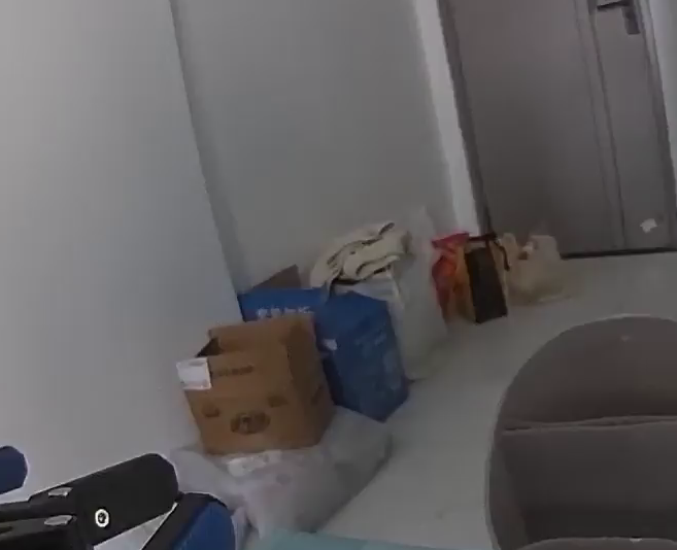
Can you tell how far the surface at (467, 297) is from the camera (feet)? Say it as you would aloud.

seven feet

Can you tell how far the surface at (417, 266) is from the camera (feet)? Say it as you would aloud.

six feet

Can you tell how far the surface at (613, 90) is from the camera (feet)? Say it as you would aloud.

seven feet

Can you tell how far the surface at (487, 310) is from the camera (feet)? Say it as you would aloud.

seven feet

Can you tell how far the surface at (241, 32) is from the camera (feet)? Say it as you would aloud.

five feet

Can you tell how far the surface at (432, 514) is from the camera (feet)? Say it as you would aloud.

four feet

what is distance of the surface at (292, 371) to the camera
In feet, please. Say it as you would aloud.

four feet

